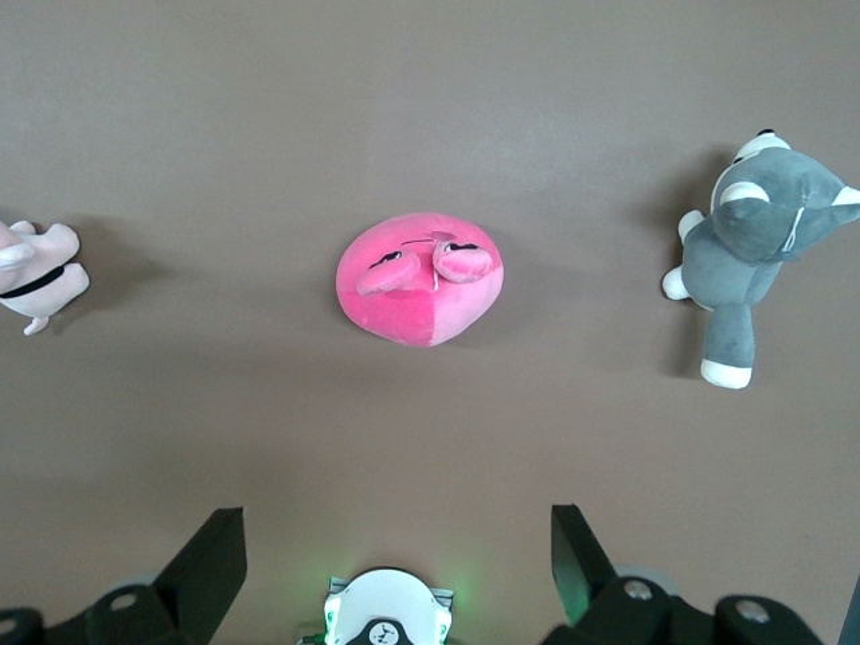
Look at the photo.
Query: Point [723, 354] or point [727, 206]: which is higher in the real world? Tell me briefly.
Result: The one that's higher is point [727, 206].
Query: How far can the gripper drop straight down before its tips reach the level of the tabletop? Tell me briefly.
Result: The fingertips are 20.6 inches off the tabletop.
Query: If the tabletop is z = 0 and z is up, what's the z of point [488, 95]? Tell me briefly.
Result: Relative to the tabletop, the height of point [488, 95] is 0.0 inches.
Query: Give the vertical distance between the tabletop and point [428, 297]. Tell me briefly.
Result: Relative to the tabletop, the height of point [428, 297] is 5.7 inches.
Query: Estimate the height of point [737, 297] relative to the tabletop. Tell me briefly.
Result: Point [737, 297] is 3.4 inches above the tabletop.
